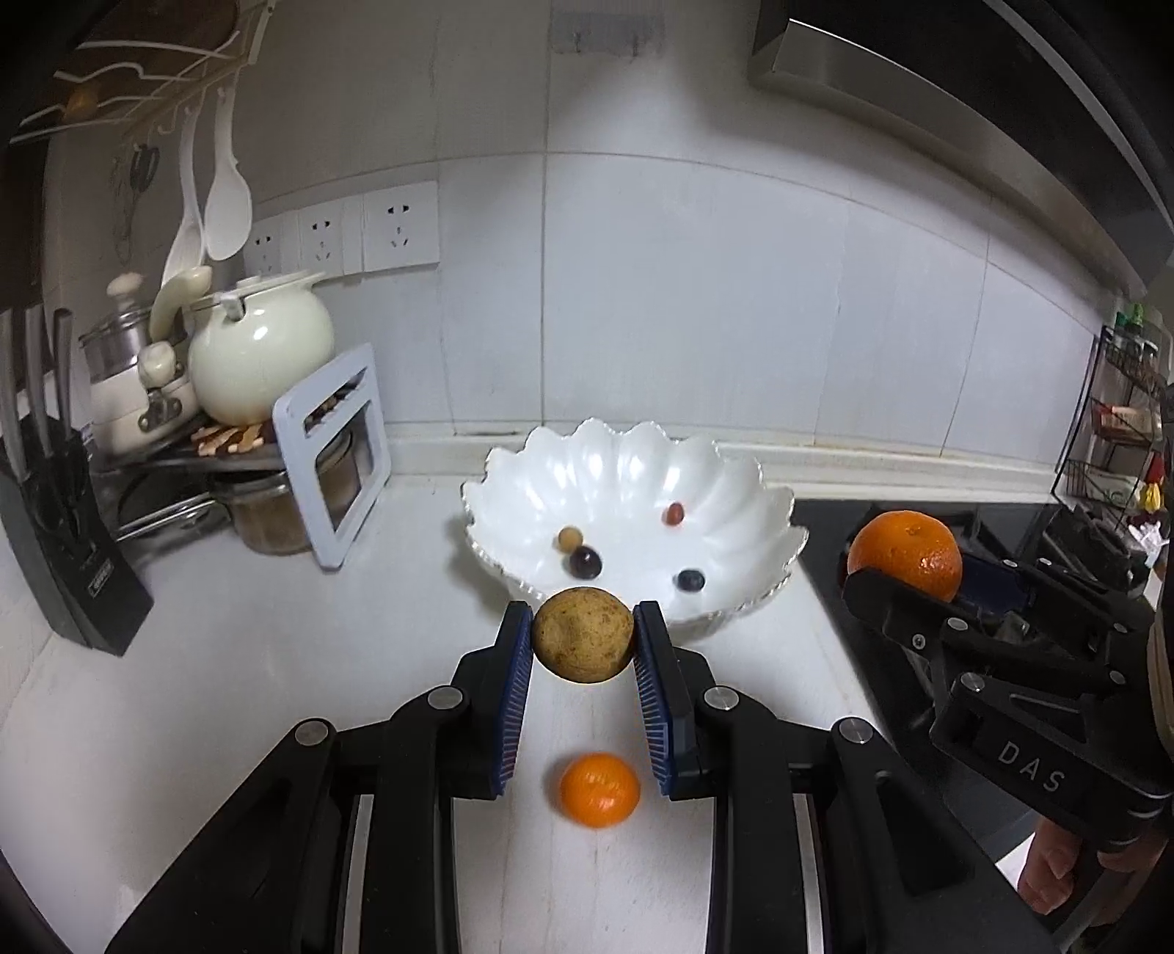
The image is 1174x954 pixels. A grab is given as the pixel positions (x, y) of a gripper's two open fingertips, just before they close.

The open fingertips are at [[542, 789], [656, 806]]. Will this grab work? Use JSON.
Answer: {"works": true}

